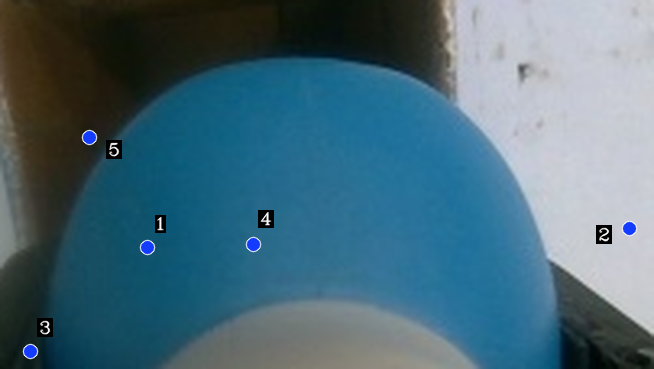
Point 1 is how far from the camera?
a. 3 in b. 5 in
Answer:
a
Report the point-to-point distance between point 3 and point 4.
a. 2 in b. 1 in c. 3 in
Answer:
b
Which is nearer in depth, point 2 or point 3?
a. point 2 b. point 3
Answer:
b
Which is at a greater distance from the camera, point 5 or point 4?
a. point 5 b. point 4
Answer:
a
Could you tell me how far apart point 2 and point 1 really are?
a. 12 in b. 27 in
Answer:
a
